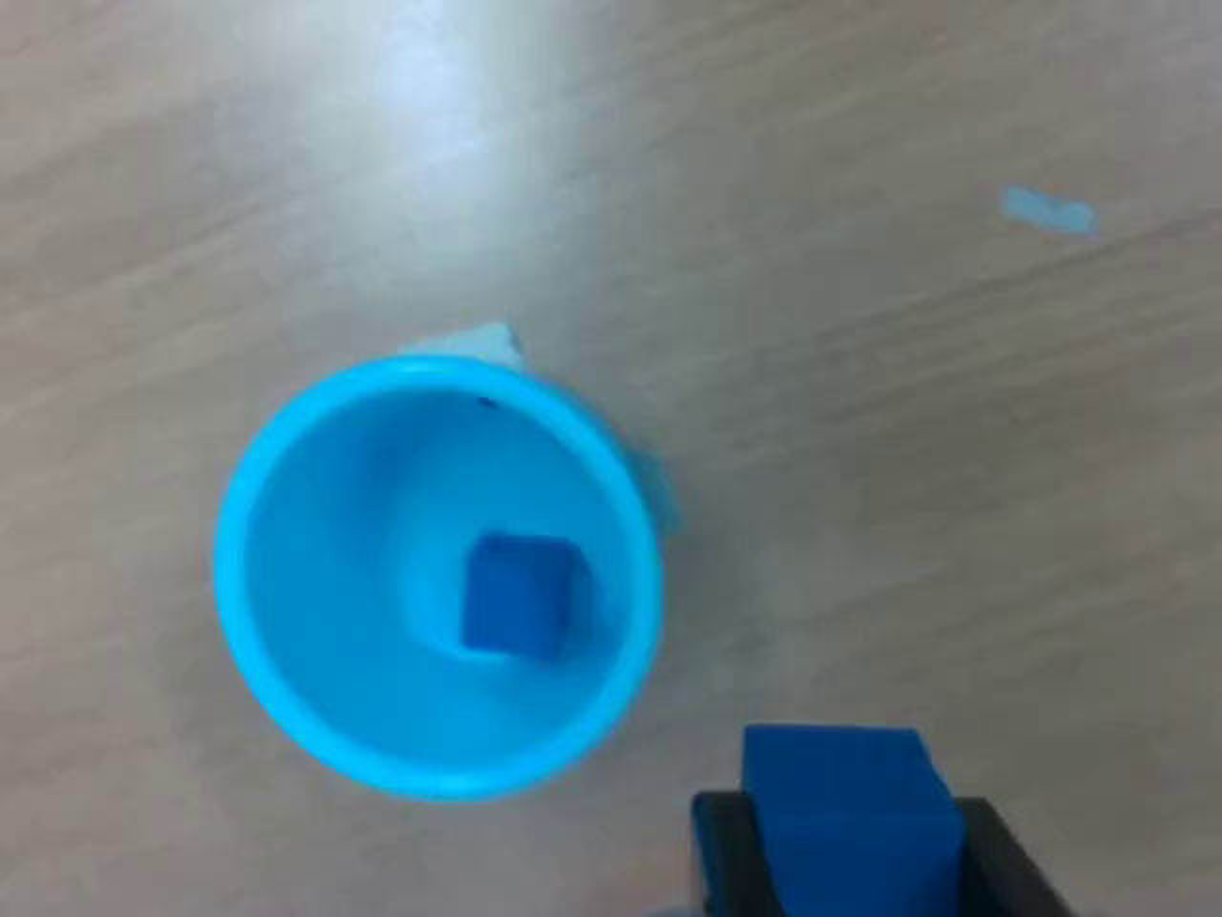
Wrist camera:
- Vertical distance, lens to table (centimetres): 32
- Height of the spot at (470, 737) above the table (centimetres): 6
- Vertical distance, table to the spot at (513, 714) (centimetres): 5
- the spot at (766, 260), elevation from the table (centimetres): 0
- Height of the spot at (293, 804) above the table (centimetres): 0
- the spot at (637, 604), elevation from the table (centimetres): 8
